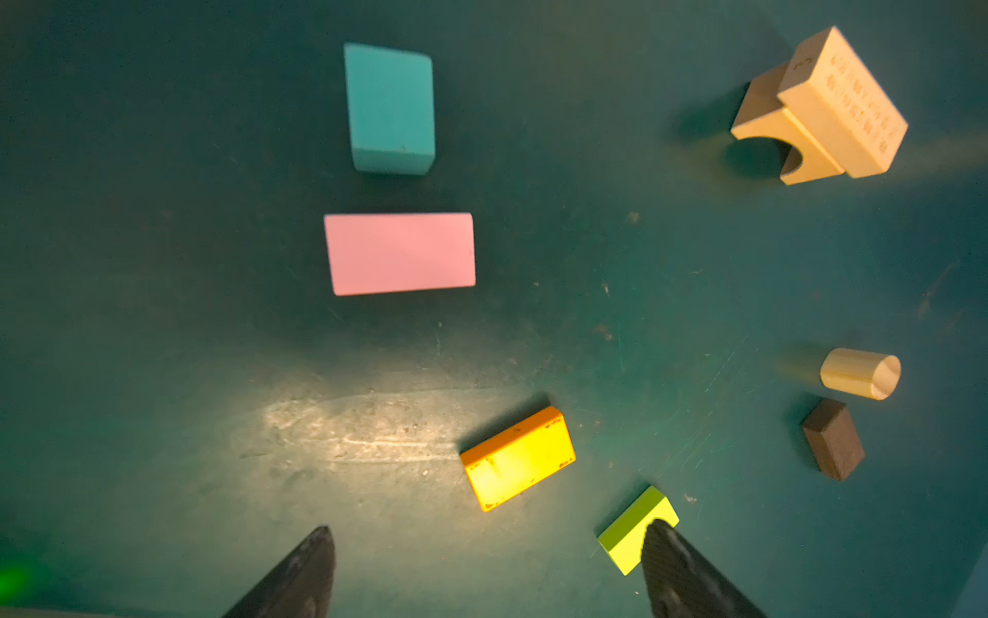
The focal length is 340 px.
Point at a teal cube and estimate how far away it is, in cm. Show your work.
Location: (389, 107)
Edges: (348, 110), (433, 107)
Apparent size = √((433 - 348)² + (110 - 107)²) = 85 px
True size ≈ 2.9 cm
Distance from the camera = focal length × true size / apparent size = 340 × 2.9 / 85 = 11.6 cm
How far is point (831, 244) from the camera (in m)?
0.24
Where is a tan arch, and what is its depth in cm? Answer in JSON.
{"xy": [770, 134], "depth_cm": 18.5}
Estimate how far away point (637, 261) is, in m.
0.20
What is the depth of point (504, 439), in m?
0.18
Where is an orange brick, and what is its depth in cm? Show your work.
Location: (517, 457)
Edges: (470, 484), (567, 427)
Apparent size = √((567 - 470)² + (484 - 427)²) = 113 px
True size ≈ 5.8 cm
Distance from the camera = focal length × true size / apparent size = 340 × 5.8 / 113 = 17.5 cm
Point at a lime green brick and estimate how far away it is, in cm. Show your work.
Location: (631, 527)
Edges: (610, 558), (668, 500)
Apparent size = √((668 - 610)² + (558 - 500)²) = 82 px
True size ≈ 5.0 cm
Distance from the camera = focal length × true size / apparent size = 340 × 5.0 / 82 = 20.7 cm
